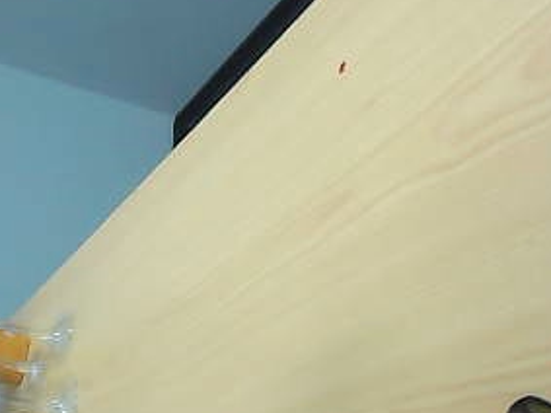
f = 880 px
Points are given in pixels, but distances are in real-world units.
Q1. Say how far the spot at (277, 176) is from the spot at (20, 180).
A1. 1.804 m

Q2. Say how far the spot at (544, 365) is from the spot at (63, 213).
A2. 2.093 m

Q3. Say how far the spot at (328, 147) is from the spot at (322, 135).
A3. 0.016 m

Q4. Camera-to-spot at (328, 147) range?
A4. 0.646 m

